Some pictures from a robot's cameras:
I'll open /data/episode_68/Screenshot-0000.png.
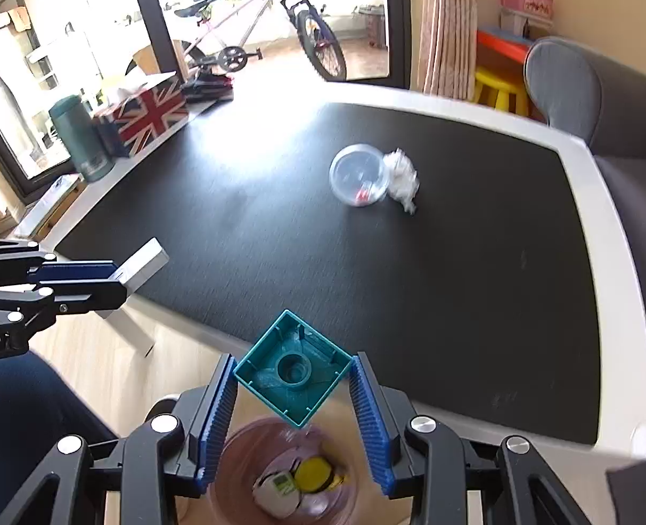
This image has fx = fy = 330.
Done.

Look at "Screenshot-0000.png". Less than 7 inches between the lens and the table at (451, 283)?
no

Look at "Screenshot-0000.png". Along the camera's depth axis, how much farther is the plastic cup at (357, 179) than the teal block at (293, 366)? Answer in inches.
8.4 inches

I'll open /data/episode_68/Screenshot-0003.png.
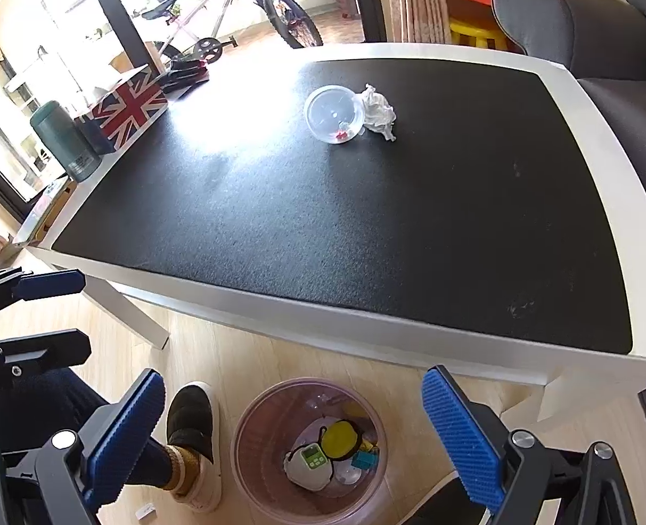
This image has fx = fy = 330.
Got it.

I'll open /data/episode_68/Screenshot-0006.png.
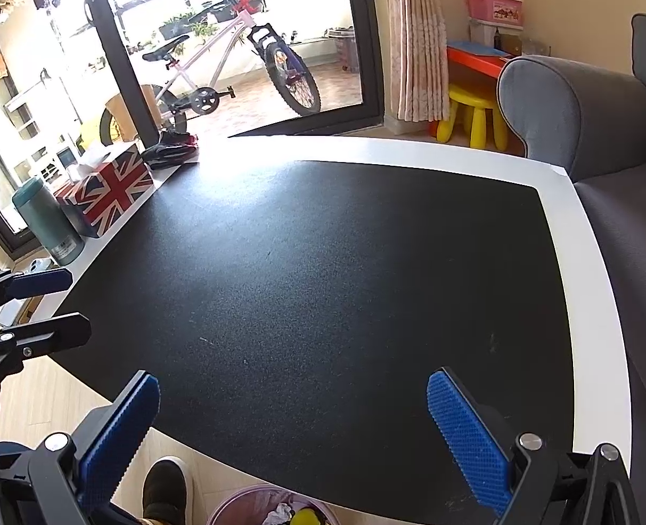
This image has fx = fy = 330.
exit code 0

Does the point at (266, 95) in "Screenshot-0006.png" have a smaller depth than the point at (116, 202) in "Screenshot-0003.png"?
no

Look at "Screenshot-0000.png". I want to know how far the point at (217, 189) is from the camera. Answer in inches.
15.0 inches

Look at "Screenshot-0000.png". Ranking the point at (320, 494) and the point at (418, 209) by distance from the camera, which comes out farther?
the point at (320, 494)

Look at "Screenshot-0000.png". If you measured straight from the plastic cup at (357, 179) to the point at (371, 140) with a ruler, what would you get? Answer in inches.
5.4 inches

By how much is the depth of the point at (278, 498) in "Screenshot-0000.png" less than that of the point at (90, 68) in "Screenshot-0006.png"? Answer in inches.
60.0 inches

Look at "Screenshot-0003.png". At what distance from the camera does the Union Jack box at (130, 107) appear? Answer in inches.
18.5 inches

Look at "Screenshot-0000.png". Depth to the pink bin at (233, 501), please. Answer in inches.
15.9 inches

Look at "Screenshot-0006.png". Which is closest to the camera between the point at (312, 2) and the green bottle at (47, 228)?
the green bottle at (47, 228)

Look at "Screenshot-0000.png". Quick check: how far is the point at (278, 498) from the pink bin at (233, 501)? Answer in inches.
4.4 inches

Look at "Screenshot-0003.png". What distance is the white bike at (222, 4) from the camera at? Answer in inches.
49.5 inches

